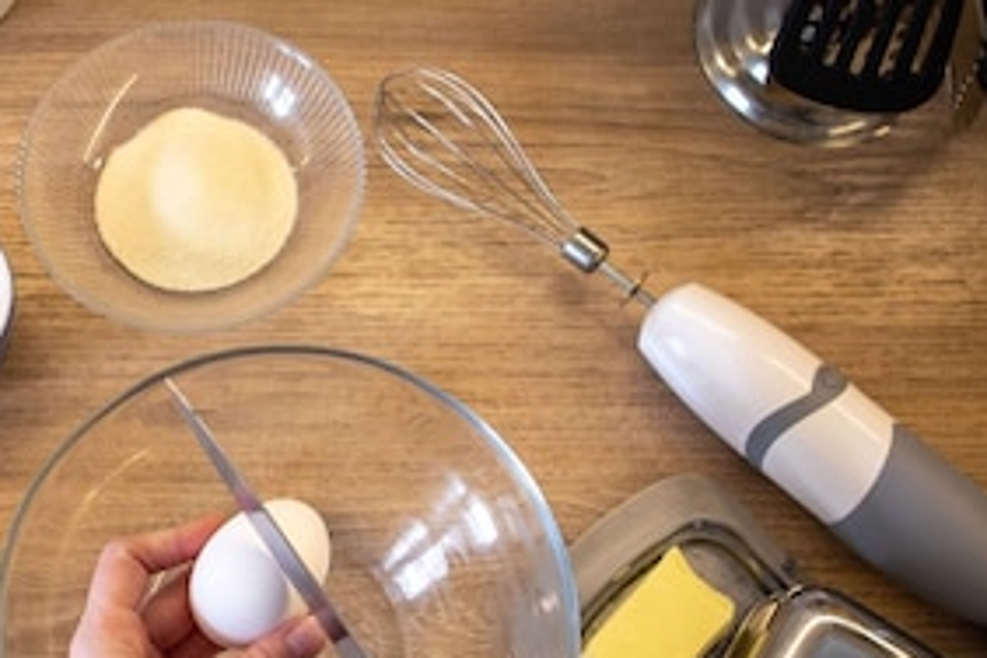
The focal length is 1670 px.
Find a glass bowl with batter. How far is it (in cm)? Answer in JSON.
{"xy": [190, 176], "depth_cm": 74.6}
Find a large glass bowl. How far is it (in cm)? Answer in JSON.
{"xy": [390, 586], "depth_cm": 72.2}
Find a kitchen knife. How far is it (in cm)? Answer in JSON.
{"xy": [330, 621], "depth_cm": 63.2}
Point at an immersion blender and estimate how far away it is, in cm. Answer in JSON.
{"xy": [782, 411], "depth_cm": 67.9}
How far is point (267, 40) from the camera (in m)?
0.77
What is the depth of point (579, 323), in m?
0.74
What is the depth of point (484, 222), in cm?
75.7
